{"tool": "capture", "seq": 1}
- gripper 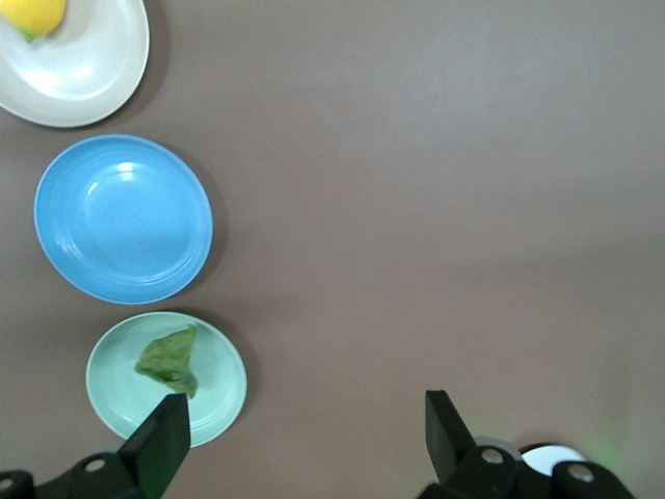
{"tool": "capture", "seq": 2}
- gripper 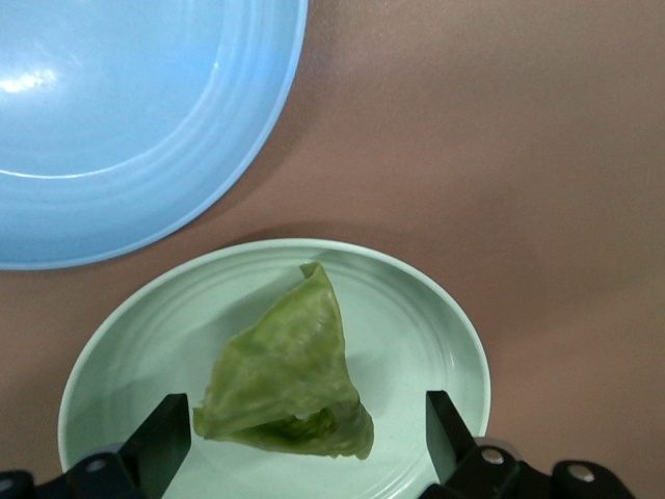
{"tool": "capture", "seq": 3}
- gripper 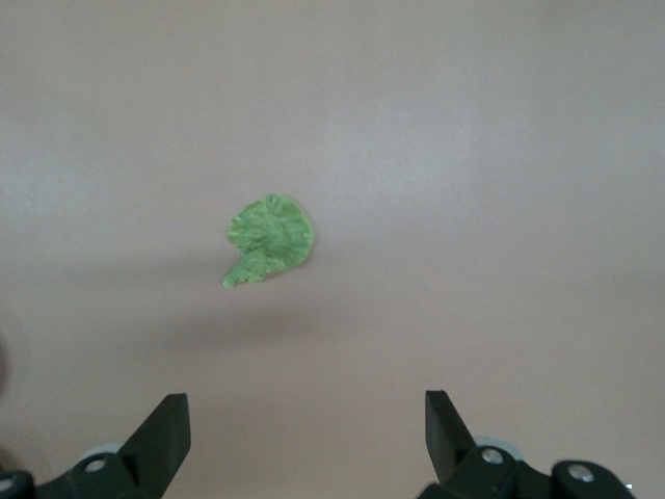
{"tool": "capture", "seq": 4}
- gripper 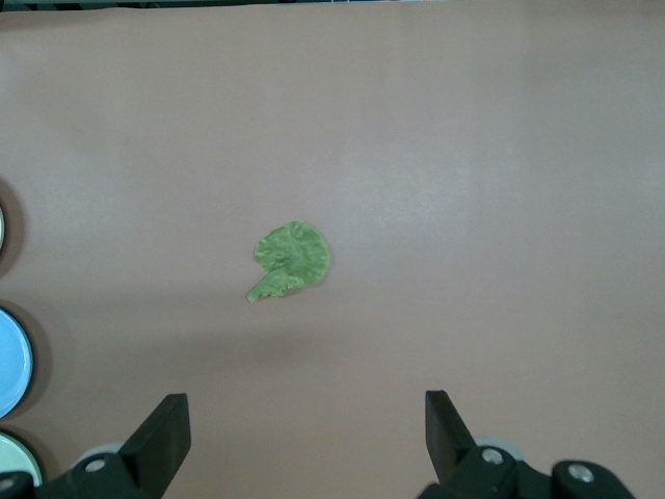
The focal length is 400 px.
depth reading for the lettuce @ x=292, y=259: 62.0 cm
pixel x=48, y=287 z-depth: 62.8 cm
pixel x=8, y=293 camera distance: 62.9 cm
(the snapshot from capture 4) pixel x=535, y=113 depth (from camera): 61.6 cm
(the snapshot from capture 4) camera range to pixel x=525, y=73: 61.4 cm
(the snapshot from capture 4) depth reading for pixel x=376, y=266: 62.5 cm
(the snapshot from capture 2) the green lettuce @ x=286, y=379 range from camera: 14.4 cm
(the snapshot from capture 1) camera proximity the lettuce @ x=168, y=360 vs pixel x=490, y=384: the lettuce @ x=168, y=360
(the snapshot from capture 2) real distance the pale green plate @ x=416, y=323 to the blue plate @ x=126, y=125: 15.1 cm
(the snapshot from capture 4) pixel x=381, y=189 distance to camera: 62.1 cm
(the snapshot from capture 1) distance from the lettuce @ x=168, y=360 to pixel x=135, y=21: 37.6 cm
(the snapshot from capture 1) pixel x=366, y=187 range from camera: 49.8 cm
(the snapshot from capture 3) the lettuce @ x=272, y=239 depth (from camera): 54.3 cm
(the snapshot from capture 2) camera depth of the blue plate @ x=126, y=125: 15.3 cm
